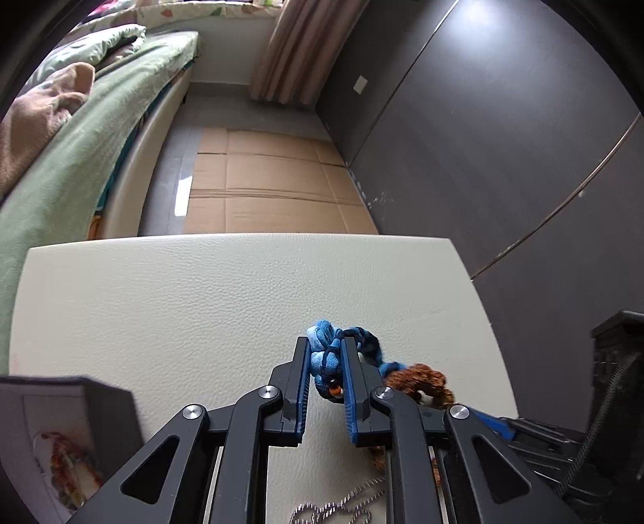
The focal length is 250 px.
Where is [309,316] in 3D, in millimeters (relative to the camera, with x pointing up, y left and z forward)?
(-24, 10, 164)

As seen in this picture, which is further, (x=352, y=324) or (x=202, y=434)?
(x=352, y=324)

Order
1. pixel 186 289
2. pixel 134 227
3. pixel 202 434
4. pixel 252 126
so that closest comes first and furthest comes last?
pixel 202 434, pixel 186 289, pixel 134 227, pixel 252 126

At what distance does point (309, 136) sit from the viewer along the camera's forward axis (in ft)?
3.80

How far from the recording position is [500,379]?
0.655ft

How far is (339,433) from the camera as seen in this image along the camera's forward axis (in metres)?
0.13

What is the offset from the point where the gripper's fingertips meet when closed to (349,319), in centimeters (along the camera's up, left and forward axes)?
(0.7, -1.9, 4.5)

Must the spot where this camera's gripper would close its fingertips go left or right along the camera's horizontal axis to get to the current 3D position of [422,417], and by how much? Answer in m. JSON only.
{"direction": "right", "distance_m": 0.034}

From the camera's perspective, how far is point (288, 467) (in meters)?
0.11

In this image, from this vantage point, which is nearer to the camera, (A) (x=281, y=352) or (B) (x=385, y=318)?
(A) (x=281, y=352)

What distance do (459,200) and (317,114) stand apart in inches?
47.17

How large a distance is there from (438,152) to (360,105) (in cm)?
55.6

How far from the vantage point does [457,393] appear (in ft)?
0.58

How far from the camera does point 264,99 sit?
3.936 feet

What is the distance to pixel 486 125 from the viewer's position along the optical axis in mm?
470

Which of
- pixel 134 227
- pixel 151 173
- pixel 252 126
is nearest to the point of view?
pixel 134 227

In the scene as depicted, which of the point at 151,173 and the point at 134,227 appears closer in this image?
the point at 134,227

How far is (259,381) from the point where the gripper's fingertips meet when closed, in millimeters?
44

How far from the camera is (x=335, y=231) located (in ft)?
2.82

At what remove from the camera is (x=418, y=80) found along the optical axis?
63.5 cm

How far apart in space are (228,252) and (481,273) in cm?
63.0

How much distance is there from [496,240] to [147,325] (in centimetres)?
68.6

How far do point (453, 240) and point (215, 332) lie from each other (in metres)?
0.68

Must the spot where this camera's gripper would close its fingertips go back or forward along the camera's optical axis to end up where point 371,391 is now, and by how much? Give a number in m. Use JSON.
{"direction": "back", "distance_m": 0.049}

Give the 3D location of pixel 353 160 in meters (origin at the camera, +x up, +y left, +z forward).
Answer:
(0.556, -0.135, 1.054)

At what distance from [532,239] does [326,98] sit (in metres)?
1.38

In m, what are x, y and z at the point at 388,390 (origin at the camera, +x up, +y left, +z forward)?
(-0.040, -0.023, 0.081)
